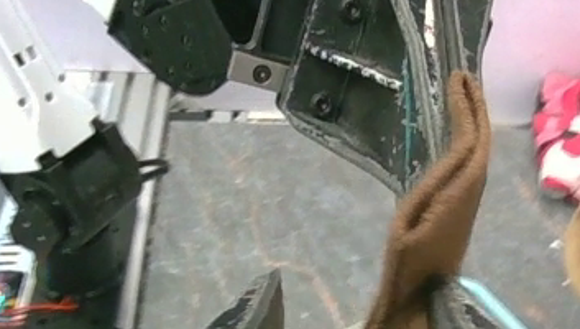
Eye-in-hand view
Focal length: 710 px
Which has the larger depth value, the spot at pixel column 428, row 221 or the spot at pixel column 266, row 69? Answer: the spot at pixel column 266, row 69
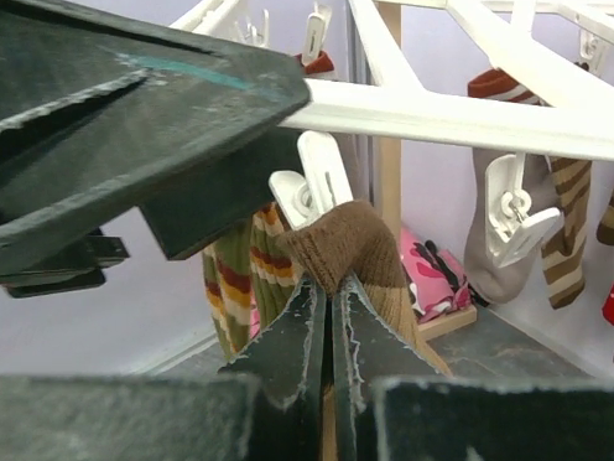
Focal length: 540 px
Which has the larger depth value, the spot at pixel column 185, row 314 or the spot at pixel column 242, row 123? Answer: the spot at pixel column 185, row 314
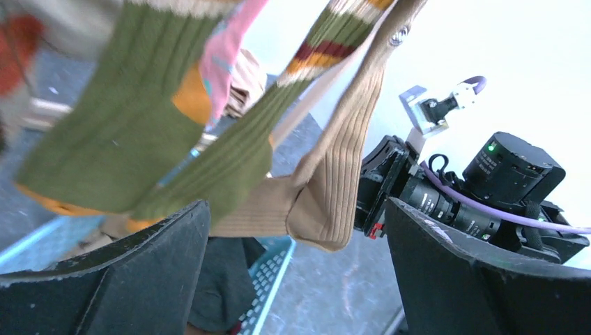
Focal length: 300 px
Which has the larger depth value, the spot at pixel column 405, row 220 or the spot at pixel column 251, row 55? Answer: the spot at pixel column 251, row 55
